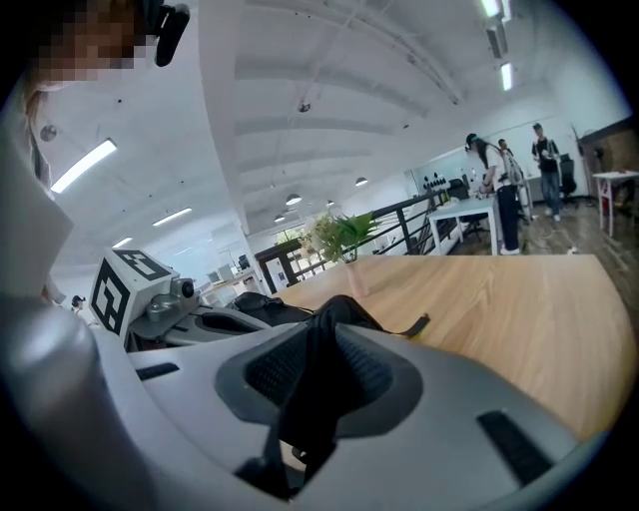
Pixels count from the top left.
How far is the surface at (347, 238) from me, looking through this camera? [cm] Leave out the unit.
45.0

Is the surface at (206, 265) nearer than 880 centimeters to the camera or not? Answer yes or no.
Yes

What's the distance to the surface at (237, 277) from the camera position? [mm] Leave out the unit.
2350

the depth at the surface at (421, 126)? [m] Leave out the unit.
3.512

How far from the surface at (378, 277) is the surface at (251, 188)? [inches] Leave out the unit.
214.1

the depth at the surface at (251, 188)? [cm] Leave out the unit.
472.0

